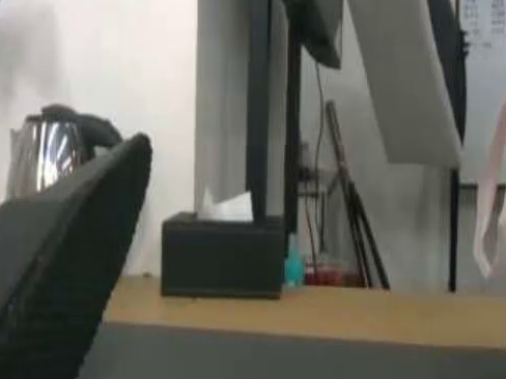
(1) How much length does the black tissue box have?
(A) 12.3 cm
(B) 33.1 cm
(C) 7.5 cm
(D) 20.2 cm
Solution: (D)
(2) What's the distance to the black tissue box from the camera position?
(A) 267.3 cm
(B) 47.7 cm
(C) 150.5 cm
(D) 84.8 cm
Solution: (D)
